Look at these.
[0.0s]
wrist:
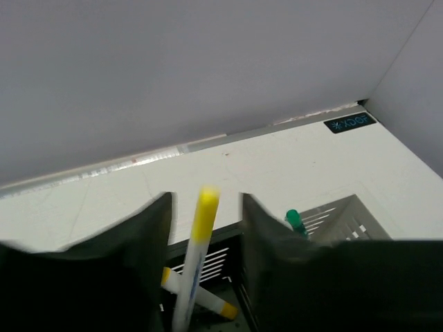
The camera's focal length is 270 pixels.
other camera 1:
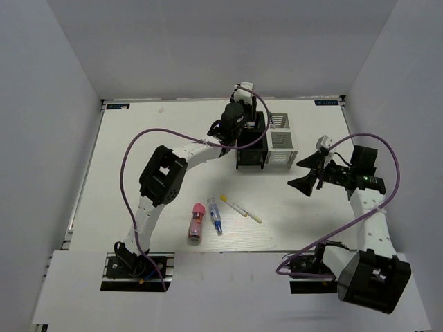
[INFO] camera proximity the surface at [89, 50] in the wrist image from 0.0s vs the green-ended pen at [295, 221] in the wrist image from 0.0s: The green-ended pen at [295, 221] in the wrist image from 0.0s.
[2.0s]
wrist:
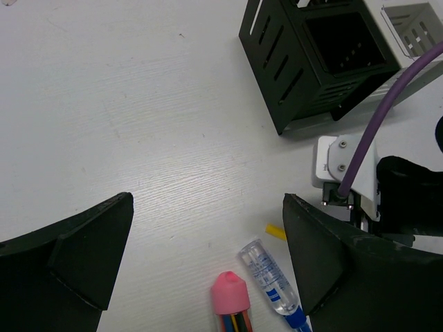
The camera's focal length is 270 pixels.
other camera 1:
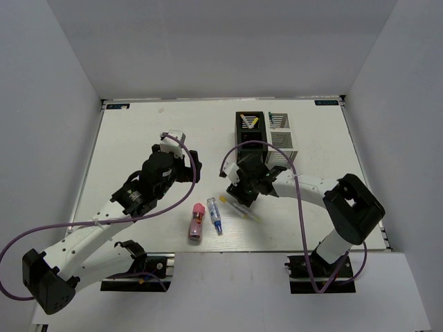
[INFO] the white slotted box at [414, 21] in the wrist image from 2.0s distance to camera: 14.4 inches.
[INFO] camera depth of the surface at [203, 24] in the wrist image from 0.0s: 12.6 inches.
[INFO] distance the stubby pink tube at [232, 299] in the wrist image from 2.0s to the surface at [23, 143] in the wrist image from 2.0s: 12.9 inches.
